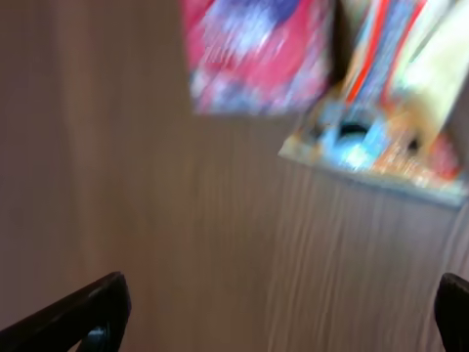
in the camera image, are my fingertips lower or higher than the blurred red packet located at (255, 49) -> lower
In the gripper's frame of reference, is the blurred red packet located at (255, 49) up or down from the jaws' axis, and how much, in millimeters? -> up by 58 mm
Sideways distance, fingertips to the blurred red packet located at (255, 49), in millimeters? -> left by 21 mm
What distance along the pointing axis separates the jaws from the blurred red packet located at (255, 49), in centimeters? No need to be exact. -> 19 cm
